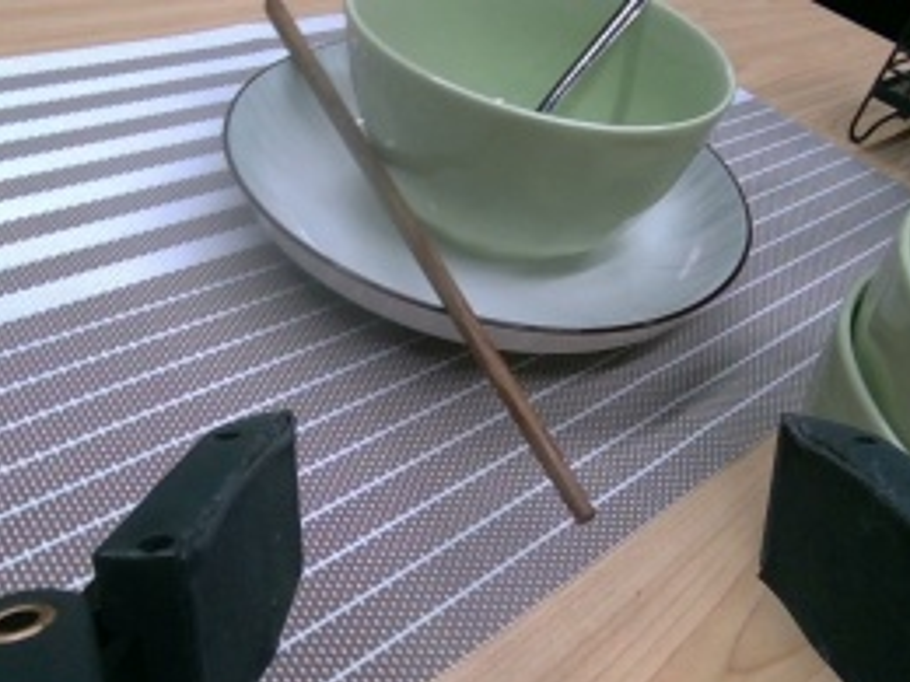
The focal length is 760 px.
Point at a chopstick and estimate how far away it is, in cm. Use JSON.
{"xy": [414, 236], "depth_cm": 21.1}
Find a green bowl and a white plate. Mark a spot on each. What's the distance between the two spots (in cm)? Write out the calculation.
Green bowl: pixel (523, 183), depth ~ 21.1 cm
White plate: pixel (596, 302), depth ~ 25.4 cm
Gap across the image ~ 3.9 cm
Depth gap = 25.4 - 21.1 = 4.3 cm
Straight-line distance = sqrt(gap across the image**2 + depth gap**2) = sqrt(3.9**2 + 4.3**2) = 5.8 cm
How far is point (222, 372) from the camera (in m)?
0.215
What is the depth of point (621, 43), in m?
0.273
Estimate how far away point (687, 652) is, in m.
0.184
